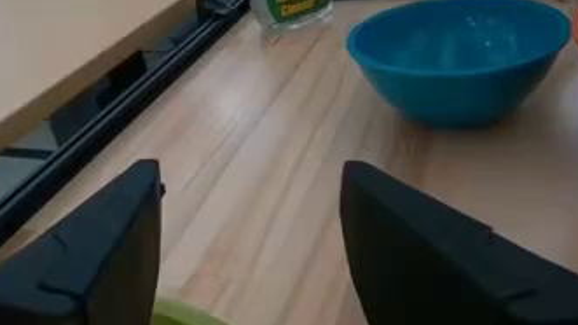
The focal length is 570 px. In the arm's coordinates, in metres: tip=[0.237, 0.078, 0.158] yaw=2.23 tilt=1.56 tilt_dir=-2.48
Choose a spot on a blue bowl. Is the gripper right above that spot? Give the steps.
Blue bowl: pixel (451, 53)
Where the gripper would land: below the image
Error right in the image: about 0.167 m
Error up in the image: about 0.358 m
Image right, in the arm's axes = (cos(yaw), sin(yaw)) = (cos(2.23), sin(2.23)) = (-0.612, 0.790)
Image up, in the arm's axes = (-sin(yaw), cos(yaw)) = (-0.790, -0.612)
Move = error right * image right + error up * image up = 0.167 * (-0.612, 0.790) + 0.358 * (-0.790, -0.612) = (-0.385, -0.087) m
Goal = tip + move = (0.237, 0.078) + (-0.385, -0.087) = (-0.148, -0.009) m
Length of the move = sqrt((-0.385)^2 + (-0.087)^2) = 0.395 m
Lined up (within 0.02 m)? 0.395 >= 0.02, so no
